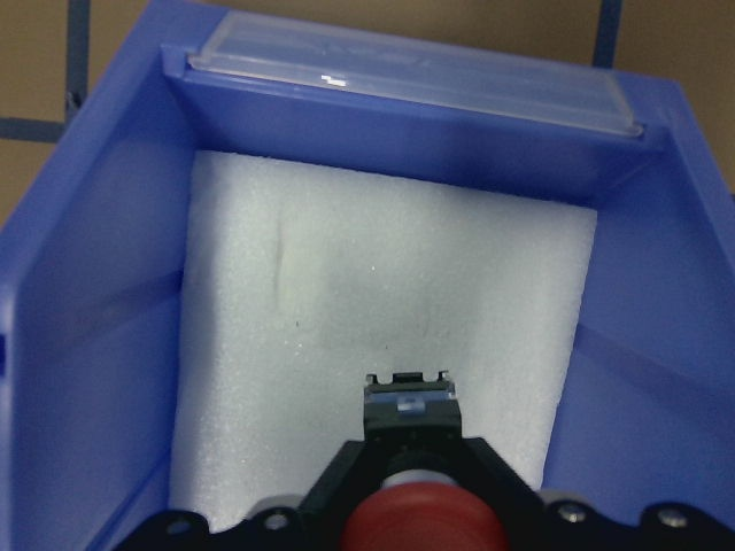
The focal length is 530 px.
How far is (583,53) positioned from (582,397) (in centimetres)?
15.8

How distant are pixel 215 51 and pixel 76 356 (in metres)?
0.11

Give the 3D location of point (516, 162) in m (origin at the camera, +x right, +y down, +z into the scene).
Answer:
(0.057, -0.045, 0.208)

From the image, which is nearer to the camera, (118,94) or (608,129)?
(118,94)

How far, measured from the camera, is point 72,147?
14.7 cm

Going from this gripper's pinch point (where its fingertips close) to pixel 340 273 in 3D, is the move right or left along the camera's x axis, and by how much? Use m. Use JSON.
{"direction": "left", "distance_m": 0.025}

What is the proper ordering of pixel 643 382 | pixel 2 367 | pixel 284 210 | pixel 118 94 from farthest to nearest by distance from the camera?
pixel 284 210 → pixel 643 382 → pixel 118 94 → pixel 2 367

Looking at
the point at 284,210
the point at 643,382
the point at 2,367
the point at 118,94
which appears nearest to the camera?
the point at 2,367

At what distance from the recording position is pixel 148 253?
0.620 ft

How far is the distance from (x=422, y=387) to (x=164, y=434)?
12.7 centimetres

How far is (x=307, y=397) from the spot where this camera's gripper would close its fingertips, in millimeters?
83

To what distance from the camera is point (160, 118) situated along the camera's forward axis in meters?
0.18

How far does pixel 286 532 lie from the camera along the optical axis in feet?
0.36

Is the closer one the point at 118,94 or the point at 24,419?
the point at 24,419

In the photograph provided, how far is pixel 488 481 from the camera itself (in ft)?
0.40

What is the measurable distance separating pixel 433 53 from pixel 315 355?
13.0cm

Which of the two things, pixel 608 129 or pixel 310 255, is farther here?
pixel 310 255

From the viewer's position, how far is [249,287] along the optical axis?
8.88 inches

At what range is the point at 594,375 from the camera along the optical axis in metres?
0.21

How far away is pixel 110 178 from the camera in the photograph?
0.513 ft

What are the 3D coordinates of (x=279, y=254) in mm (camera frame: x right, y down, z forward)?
(-38, -10, 225)

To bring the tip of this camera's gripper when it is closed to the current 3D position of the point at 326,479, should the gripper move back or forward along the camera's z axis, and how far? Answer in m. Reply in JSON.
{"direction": "back", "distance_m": 0.035}

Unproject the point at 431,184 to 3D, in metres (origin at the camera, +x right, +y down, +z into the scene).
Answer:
(0.026, -0.039, 0.225)

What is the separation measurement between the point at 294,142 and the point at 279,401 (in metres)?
0.11

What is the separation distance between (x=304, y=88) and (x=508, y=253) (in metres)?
0.11

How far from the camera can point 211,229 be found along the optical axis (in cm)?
22.3

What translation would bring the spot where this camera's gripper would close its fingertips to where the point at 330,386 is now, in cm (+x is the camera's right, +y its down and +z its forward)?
(-3.0, -1.0, 7.2)
